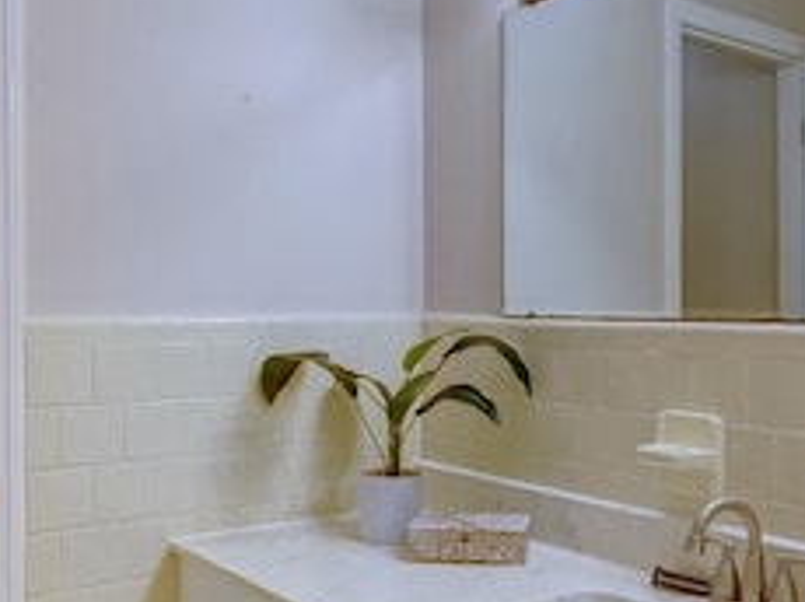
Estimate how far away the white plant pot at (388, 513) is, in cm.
187.1
